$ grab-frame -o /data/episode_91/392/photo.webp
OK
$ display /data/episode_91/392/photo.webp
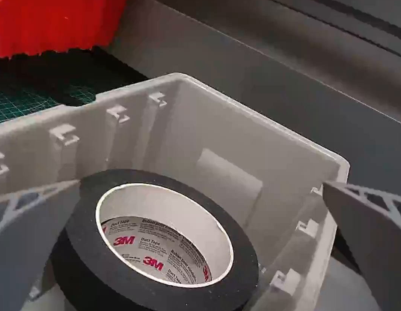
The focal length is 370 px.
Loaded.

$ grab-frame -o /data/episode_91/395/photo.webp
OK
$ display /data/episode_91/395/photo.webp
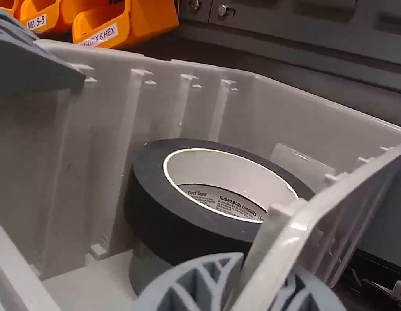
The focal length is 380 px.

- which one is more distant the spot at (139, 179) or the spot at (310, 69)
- The spot at (310, 69)
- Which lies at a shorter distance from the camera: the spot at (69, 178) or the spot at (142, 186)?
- The spot at (142, 186)
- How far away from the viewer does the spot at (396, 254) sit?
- 10.6 inches
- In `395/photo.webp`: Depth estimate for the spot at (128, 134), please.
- 8.4 inches
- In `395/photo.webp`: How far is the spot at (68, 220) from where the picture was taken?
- 8.3 inches
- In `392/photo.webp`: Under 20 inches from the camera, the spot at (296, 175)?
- Yes
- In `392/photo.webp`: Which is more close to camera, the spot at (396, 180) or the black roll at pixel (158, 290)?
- The black roll at pixel (158, 290)
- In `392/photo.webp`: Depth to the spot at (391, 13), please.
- 11.0 inches
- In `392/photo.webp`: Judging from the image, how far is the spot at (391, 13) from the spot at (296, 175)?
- 6.2 inches
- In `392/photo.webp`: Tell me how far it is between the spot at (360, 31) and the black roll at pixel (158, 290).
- 10.3 inches
